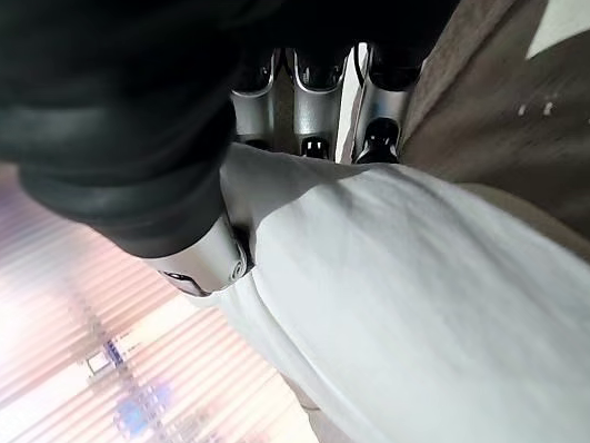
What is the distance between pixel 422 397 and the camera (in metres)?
0.088

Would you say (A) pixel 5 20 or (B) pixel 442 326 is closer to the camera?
(A) pixel 5 20

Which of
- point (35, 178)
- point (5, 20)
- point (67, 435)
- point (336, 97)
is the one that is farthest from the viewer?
point (67, 435)

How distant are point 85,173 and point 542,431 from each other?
0.347 feet

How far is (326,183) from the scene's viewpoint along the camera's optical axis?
0.313 ft

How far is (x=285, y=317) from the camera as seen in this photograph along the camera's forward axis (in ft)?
0.326

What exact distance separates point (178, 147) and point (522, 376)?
0.294ft

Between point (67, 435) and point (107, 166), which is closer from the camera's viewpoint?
point (107, 166)

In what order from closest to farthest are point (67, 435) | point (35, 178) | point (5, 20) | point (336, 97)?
point (5, 20) < point (35, 178) < point (336, 97) < point (67, 435)

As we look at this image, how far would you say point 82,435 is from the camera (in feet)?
3.115

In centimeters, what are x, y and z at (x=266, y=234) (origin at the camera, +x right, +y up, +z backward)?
(-0.8, -0.3, -9.2)

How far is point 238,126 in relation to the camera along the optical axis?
0.140m

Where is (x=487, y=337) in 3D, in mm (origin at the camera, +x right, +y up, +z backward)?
(45, -28, -86)

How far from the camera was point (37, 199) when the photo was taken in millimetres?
70

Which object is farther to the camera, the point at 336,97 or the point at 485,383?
the point at 336,97

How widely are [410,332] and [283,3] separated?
0.262 feet

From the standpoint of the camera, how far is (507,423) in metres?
0.078

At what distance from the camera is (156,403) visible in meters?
1.034

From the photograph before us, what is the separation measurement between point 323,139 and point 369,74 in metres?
0.036

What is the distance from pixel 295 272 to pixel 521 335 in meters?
0.055

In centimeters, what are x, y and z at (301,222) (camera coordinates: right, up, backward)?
(0.2, 0.0, -9.0)

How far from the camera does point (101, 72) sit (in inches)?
1.99
